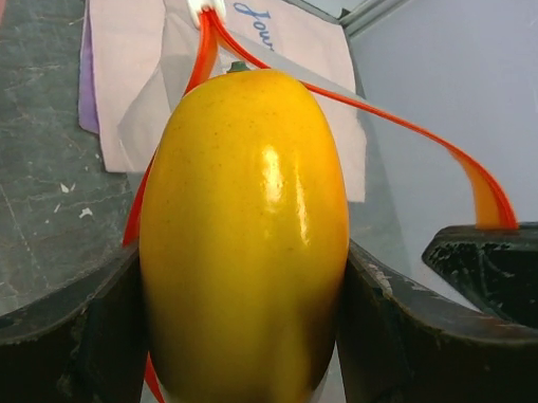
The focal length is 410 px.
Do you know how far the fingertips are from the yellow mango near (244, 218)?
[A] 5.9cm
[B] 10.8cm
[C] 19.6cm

A

